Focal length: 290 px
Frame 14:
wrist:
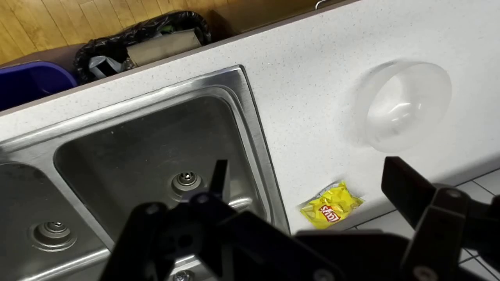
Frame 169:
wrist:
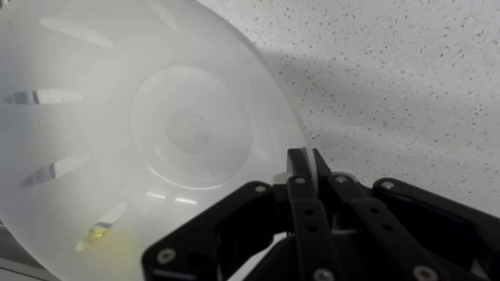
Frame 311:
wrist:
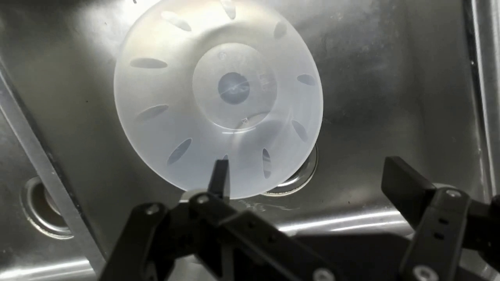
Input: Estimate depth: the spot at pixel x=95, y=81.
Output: The depth is 329 millimeters.
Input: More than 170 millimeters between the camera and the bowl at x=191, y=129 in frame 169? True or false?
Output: true
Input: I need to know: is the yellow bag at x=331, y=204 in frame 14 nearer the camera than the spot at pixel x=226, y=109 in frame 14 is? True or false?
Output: false
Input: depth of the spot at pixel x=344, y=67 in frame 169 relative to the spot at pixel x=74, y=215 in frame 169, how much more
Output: Just about 60 millimeters.
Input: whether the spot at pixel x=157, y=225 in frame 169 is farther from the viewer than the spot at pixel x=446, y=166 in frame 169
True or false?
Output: false
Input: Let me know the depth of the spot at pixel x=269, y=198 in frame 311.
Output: The depth is 379 millimeters.
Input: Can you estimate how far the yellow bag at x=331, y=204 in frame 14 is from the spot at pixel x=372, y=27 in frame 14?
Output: Somewhere around 429 millimeters.
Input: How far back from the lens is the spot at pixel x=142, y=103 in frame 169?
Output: Maybe 229 millimeters.
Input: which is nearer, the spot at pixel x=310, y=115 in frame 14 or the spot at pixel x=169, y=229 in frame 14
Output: Going with the spot at pixel x=169, y=229 in frame 14.
